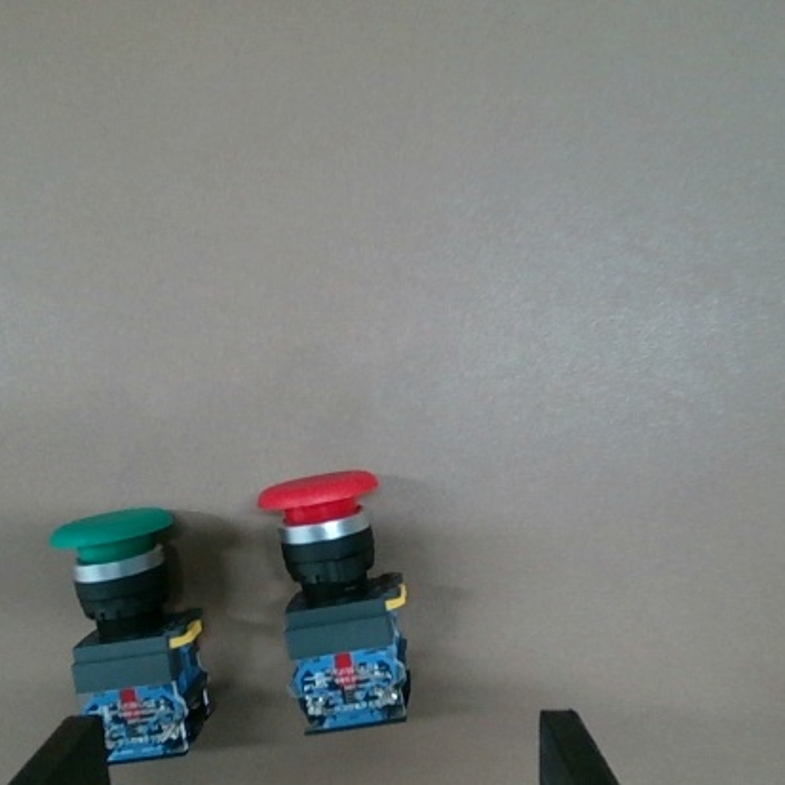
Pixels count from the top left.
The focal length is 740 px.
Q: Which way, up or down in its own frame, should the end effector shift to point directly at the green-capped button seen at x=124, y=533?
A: Up.
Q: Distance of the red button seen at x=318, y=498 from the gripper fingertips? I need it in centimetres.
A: Approximately 7.5 centimetres.
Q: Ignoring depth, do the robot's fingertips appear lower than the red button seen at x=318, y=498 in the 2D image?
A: Yes.
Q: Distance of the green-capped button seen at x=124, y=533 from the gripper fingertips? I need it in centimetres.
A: Approximately 10.0 centimetres.
